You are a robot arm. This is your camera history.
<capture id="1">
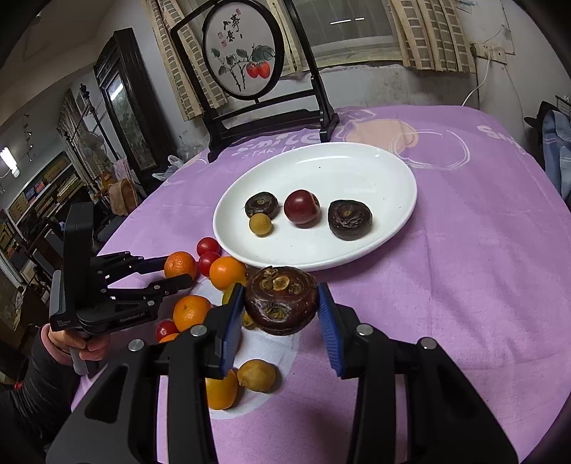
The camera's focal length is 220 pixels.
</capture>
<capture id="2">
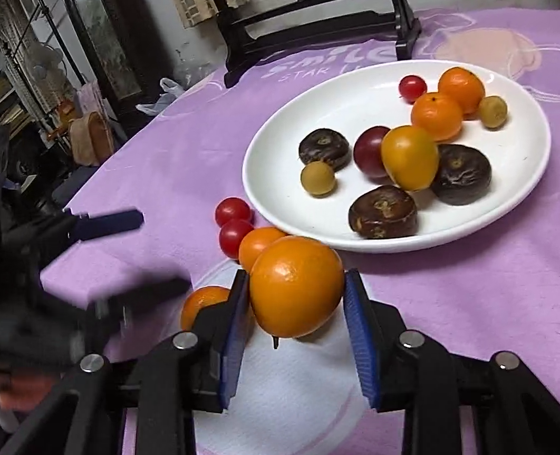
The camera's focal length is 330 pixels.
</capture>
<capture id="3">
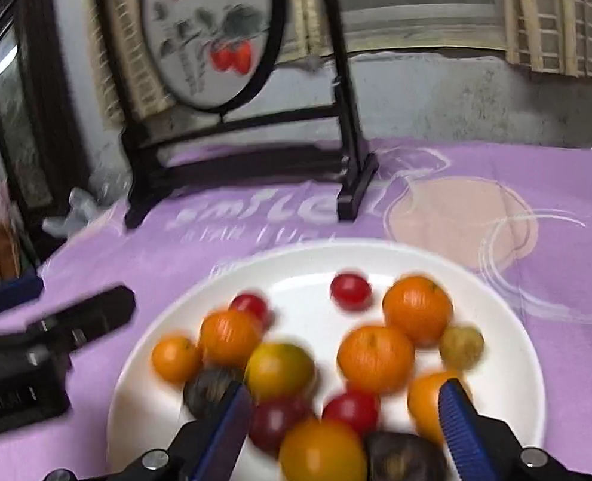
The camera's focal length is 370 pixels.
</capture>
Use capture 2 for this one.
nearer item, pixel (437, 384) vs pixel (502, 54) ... pixel (437, 384)
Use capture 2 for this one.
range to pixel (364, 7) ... 88 centimeters
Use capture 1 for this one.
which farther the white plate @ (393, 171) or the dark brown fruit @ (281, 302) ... the white plate
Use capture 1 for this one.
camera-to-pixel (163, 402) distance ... 14 centimeters
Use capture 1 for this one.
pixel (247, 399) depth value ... 13 centimeters
